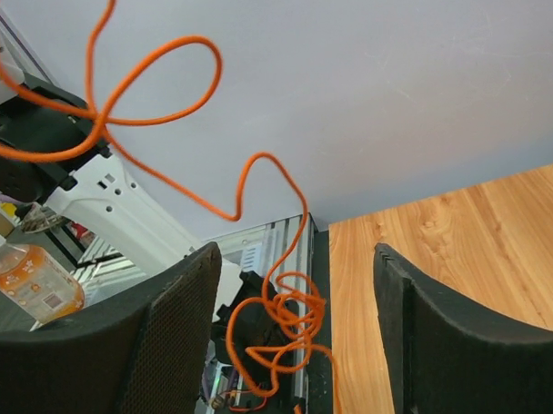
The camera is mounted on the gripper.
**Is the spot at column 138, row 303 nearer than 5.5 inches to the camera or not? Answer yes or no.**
Yes.

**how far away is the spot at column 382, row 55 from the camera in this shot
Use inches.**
Approx. 22.2 inches.

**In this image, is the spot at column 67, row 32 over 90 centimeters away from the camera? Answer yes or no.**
No.

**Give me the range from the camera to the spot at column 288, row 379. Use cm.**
Approx. 48.6 centimeters.

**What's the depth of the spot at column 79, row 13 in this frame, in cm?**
Approx. 57.8 centimeters.

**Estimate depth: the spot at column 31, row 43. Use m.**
Approx. 0.610 meters.

